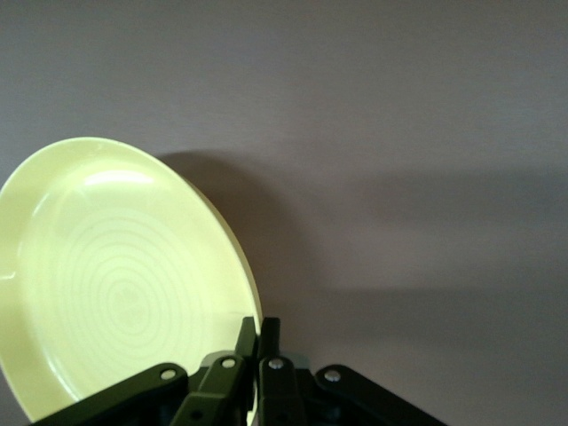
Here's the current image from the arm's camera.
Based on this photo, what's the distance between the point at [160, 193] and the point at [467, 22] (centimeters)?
Roughly 18.7 centimeters.
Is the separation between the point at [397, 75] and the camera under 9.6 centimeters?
nope
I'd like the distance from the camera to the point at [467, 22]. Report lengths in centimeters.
18.1 centimeters from the camera.
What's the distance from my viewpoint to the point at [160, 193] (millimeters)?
Depth: 183 millimeters.
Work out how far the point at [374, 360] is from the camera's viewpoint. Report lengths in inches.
8.4 inches, roughly.
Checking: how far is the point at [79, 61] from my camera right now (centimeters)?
About 22.0 centimeters from the camera.
